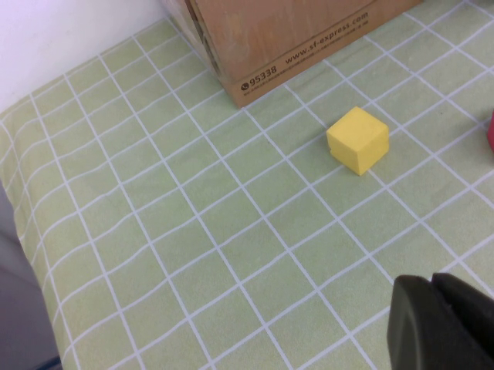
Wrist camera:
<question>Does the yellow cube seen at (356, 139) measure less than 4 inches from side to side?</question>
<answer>Yes.</answer>
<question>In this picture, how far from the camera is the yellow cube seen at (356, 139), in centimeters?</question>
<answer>The range from the camera to the yellow cube seen at (356, 139) is 38.0 centimeters.</answer>
